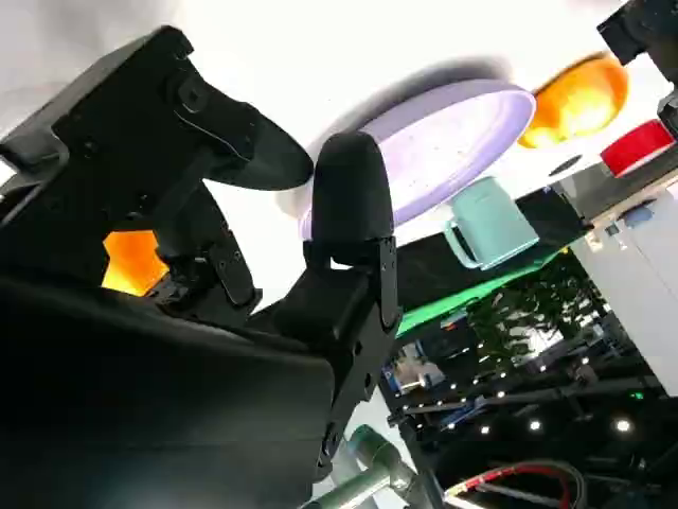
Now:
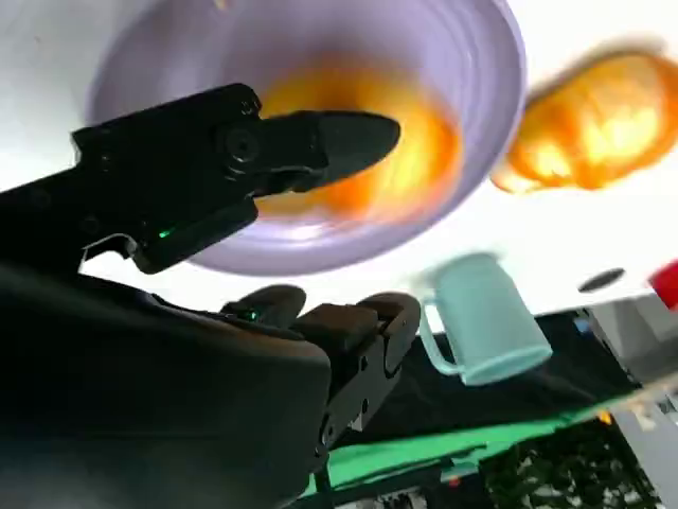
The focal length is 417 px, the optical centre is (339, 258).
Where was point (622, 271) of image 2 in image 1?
[580, 156]
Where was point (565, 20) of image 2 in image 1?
[553, 57]
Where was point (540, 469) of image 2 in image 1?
[511, 298]
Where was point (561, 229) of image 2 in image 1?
[540, 148]
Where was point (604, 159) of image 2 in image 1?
[577, 133]
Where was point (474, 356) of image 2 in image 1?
[489, 255]
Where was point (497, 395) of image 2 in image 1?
hidden
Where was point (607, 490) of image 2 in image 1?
[565, 303]
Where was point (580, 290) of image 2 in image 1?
[550, 174]
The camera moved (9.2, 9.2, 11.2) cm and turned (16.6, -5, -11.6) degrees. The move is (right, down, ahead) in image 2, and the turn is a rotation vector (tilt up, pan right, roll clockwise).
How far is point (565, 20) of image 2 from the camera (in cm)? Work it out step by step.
Match in image 1: (553, 57)
Lens distortion: small
Without the rotation = (553, 57) rotated by (-16.6, 5, 11.6) degrees = (606, 232)
Parallax in y = 232 - 20 = 212 px
Pixels from centre = 232 - 258 = -26 px
Depth = (focal length · move down - pixels from centre · move ahead) / parallax = (417 · 9.2 - (-26) · 11.2) / 212 = (3836.4 - (-291.2)) / 212 = 4127.6 / 212 = 19.5 cm
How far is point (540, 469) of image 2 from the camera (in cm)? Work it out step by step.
Match in image 1: (511, 298)
Lens distortion: small
Without the rotation = (511, 298) rotated by (-16.6, 5, 11.6) degrees = (547, 475)
Parallax in x = 547 - 540 = 7 px, too small to triangulate
Estimated depth ≈ 349.3 cm
